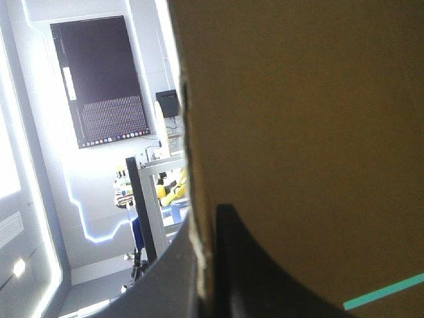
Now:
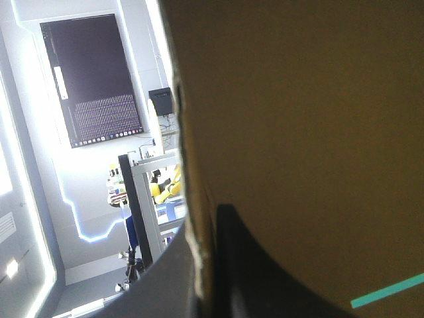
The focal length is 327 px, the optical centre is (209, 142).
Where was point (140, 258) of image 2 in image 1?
[145, 259]
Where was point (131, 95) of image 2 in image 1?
[138, 97]
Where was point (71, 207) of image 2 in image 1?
[77, 208]
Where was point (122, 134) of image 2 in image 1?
[129, 136]
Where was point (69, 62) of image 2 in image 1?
[78, 63]
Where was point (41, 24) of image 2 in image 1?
[51, 25]
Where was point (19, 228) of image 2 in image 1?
[26, 227]
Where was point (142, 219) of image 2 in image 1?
[148, 221]
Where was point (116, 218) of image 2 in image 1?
[122, 220]
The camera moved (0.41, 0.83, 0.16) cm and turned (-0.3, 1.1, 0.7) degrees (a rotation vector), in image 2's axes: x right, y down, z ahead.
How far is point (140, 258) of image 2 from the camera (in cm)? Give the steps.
Match in image 1: (145, 259)
Lens distortion: small
With the camera's turn undone = (145, 259) rotated by (0.3, -1.1, -0.7) degrees = (140, 258)
Disparity in x = 140 - 140 = 0 px, too small to triangulate
Depth by eye ~ 237.9 cm
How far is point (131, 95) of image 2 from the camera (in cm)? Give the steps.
Match in image 1: (138, 97)
Lens distortion: small
With the camera's turn undone = (138, 97) rotated by (0.3, -1.1, -0.7) degrees = (131, 96)
Disparity in y = 96 - 95 = 1 px, too small to triangulate
Depth by eye ~ 521.9 cm
